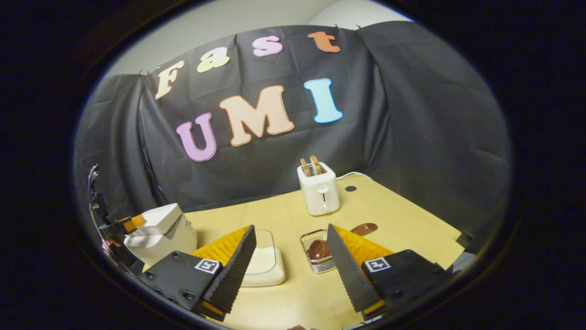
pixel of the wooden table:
<403, 220>
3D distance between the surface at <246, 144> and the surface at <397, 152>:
986mm
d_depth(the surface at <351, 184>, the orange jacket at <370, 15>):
not visible
